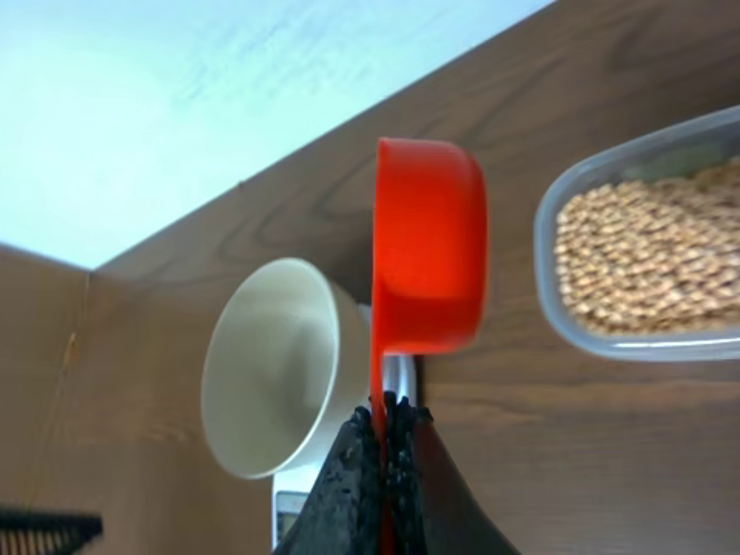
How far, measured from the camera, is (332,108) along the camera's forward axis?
0.570 meters

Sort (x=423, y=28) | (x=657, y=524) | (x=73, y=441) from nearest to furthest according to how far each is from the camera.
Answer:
(x=657, y=524)
(x=423, y=28)
(x=73, y=441)

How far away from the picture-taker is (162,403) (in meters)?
0.683

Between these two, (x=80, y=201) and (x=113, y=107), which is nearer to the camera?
(x=113, y=107)

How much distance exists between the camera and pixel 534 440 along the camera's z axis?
333 millimetres

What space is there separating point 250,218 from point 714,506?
0.570 metres

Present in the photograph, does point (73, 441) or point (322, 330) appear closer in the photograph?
point (322, 330)

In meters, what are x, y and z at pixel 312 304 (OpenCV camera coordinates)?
(-0.050, 0.023, 0.431)

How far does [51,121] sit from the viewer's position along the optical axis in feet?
1.977

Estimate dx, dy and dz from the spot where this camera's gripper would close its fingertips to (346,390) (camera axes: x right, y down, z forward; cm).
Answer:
(-1.6, 4.3, 24.6)

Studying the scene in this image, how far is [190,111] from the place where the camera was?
0.579m

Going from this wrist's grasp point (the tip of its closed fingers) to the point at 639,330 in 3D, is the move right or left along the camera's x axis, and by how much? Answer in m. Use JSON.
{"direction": "right", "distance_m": 0.138}

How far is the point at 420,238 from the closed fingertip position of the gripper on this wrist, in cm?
4.3

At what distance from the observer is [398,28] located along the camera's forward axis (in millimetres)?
465

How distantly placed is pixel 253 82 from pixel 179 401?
0.408m

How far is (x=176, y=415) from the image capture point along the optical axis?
648 millimetres

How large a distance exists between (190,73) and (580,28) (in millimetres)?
380

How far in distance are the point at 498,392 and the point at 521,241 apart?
0.116 m

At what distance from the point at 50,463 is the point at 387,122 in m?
0.853

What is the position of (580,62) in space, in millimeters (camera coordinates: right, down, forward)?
(170, -174, 401)

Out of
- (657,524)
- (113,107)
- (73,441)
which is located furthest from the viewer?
(73,441)

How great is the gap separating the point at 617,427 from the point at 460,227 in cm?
26.4

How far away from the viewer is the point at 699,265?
0.254 metres

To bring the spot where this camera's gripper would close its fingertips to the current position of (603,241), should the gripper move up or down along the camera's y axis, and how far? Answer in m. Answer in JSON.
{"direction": "up", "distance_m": 0.055}

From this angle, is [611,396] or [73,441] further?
[73,441]

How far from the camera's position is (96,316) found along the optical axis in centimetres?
95.1

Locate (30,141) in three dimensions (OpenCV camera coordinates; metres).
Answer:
(-0.439, -0.176, 0.640)
